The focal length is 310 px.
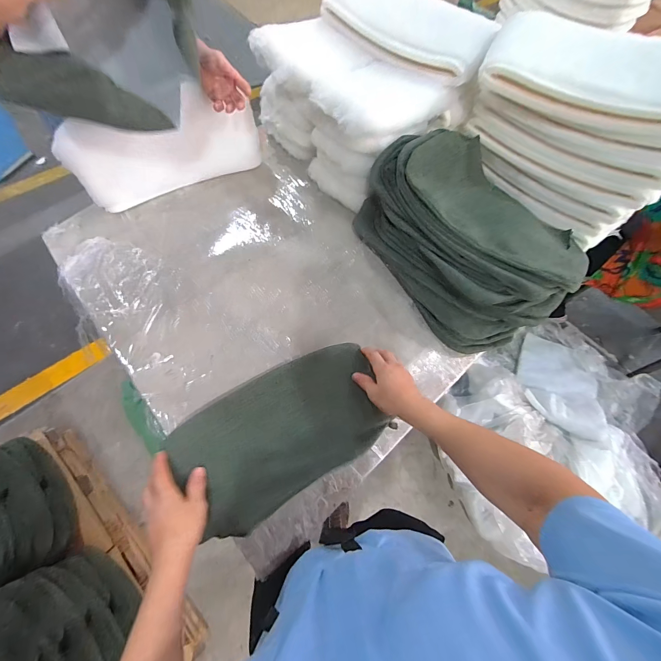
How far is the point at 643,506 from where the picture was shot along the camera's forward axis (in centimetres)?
106.8

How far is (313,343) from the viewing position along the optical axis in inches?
28.22

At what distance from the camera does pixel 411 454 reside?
1309 millimetres

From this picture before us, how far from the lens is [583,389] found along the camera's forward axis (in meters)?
1.36

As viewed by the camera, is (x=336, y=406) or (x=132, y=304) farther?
(x=132, y=304)

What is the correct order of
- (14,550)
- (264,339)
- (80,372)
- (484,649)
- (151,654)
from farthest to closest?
(80,372)
(14,550)
(264,339)
(151,654)
(484,649)

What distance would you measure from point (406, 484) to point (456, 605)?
1.20 metres

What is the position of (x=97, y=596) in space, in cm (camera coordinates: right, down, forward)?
(-69.7, 79.4, 91.5)

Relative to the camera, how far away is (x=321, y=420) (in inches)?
22.88

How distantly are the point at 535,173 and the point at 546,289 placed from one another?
1.346ft

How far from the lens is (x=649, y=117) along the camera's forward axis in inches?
25.50

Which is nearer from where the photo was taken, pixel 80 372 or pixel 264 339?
pixel 264 339

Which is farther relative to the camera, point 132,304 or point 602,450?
point 602,450

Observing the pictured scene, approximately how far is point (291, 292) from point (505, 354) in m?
1.26

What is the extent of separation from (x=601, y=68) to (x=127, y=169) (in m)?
1.14

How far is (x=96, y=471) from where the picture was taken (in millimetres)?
1255

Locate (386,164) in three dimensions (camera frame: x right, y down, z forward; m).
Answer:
(0.130, -0.386, 0.711)

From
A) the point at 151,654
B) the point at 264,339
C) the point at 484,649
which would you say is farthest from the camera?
the point at 264,339

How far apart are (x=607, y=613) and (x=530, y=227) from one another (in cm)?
66.4

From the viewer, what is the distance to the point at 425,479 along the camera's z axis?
1.28m

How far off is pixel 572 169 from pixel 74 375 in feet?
6.74

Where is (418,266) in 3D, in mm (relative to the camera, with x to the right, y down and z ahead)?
(207, -150, 722)

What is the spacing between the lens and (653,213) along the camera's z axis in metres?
0.93
